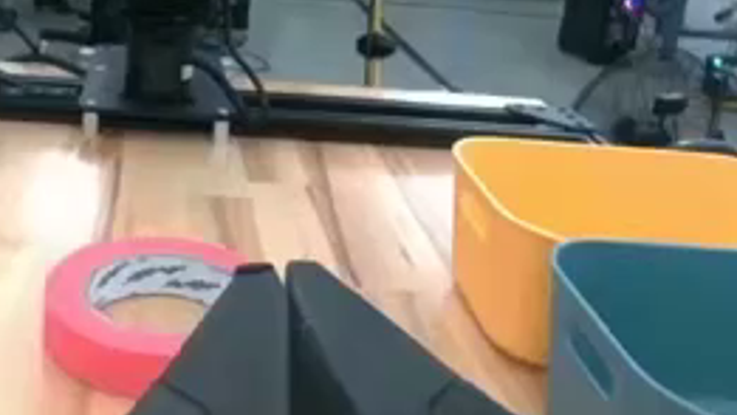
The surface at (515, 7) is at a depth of 6.224 m.
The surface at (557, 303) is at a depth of 0.413 m.
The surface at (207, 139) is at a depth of 0.738 m.
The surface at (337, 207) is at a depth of 0.647 m.
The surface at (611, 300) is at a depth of 0.456 m.
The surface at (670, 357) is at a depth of 0.468 m.
